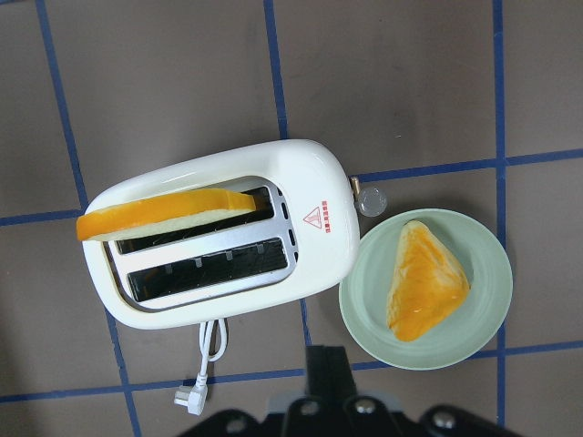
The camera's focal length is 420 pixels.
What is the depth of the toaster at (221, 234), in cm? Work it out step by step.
True size ≈ 22.0 cm
Endpoints: (89, 268), (354, 202)
Apparent size = sqrt((354 - 89)^2 + (268 - 202)^2) = 273 px
Distance = focal length * true size / apparent size = 420 * 22.0 / 273 = 33.8 cm
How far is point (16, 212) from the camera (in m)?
0.505
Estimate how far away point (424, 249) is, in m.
0.461
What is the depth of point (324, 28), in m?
0.449
